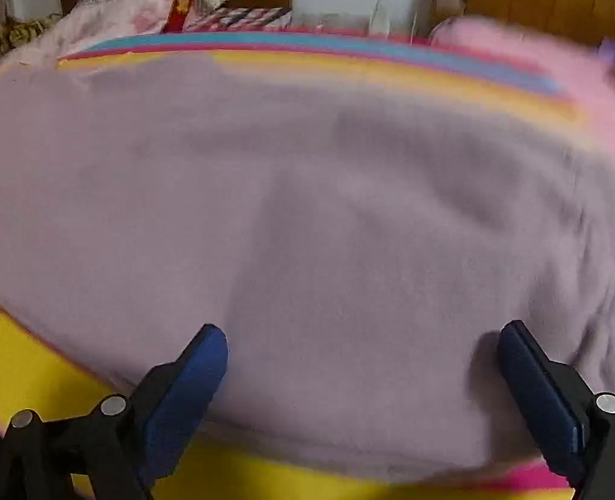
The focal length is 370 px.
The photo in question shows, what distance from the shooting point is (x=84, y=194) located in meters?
0.203

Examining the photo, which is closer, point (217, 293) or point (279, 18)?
point (217, 293)

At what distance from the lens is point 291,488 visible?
10.7 cm

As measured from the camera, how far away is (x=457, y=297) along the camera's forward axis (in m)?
0.141

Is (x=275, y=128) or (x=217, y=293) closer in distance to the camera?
(x=217, y=293)

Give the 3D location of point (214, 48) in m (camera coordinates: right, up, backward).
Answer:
(-0.133, 0.260, -0.426)

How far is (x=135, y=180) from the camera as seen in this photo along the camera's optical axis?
0.206 m

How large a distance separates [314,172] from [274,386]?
11.4 centimetres

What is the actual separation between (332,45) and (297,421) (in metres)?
0.440

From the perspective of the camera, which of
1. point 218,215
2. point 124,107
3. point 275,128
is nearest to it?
point 218,215

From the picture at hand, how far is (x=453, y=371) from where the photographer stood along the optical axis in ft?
0.396

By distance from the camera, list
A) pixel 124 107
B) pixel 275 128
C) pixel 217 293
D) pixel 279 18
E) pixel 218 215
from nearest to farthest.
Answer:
pixel 217 293 < pixel 218 215 < pixel 275 128 < pixel 124 107 < pixel 279 18

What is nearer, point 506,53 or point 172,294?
point 172,294

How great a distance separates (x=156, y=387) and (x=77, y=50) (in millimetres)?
1274

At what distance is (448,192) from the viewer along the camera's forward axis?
0.589 ft

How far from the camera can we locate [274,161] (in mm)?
203

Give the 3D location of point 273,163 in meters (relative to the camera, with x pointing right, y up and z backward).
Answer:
(-0.019, 0.048, -0.202)

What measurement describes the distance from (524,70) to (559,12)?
3.462 feet

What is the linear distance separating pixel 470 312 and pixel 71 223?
0.216 m

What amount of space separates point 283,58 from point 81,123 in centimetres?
23.3

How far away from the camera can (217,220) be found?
0.179 m

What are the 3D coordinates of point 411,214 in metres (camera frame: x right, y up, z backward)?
(0.050, 0.017, -0.171)

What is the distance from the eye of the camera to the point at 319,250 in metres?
0.161
